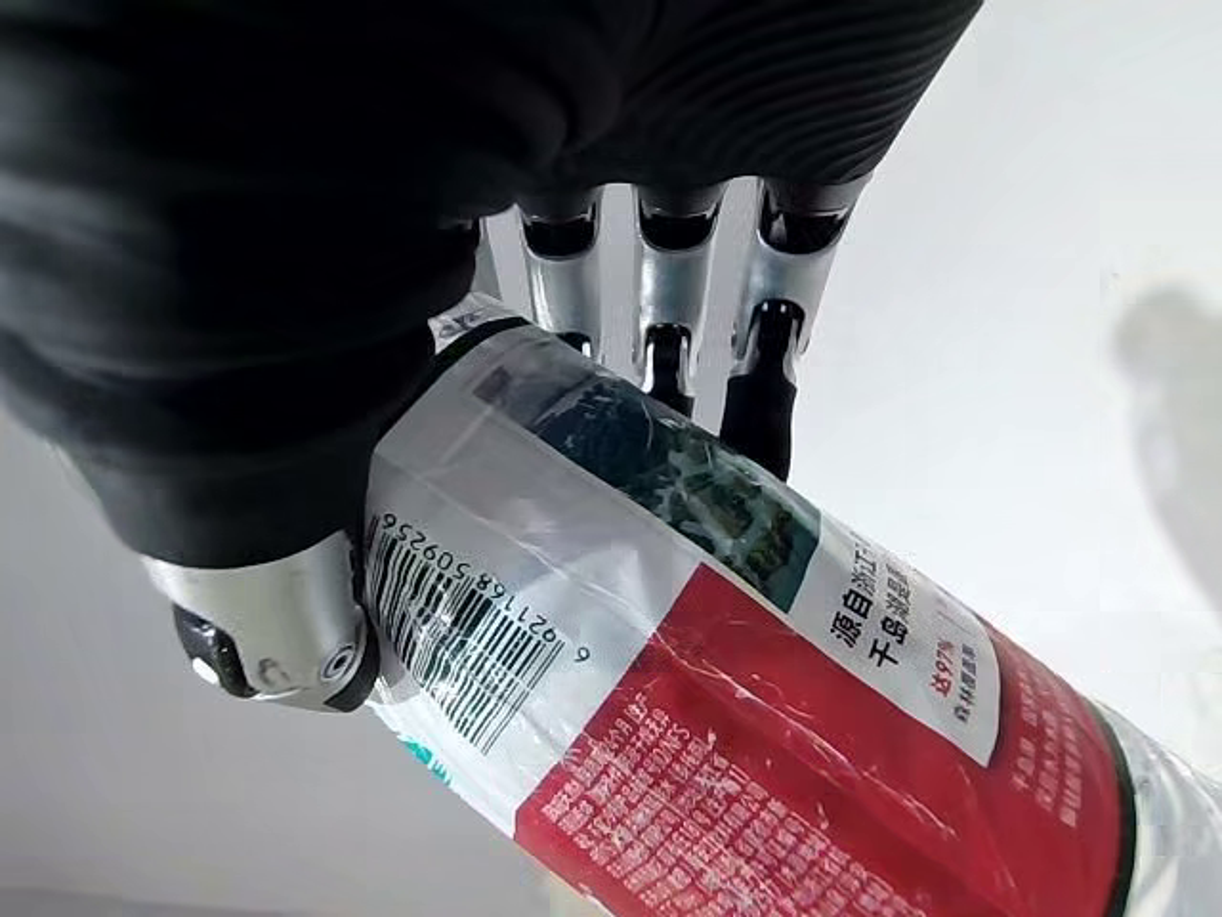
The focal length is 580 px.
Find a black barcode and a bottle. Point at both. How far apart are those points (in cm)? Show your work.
Black barcode: pixel (464, 648), depth: about 7.9 cm
Bottle: pixel (701, 696), depth: about 7.3 cm
Offset in the image plane: about 3.2 cm
Depth offset = 7.9 - 7.3 = 0.6 cm
Straight-line distance = sqrt(offset in the image plane^2 + depth offset^2) = sqrt(3.2^2 + 0.6^2) = 3.3 cm
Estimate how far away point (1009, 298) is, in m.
0.241
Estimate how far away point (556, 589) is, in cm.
7.8
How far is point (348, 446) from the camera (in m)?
0.062
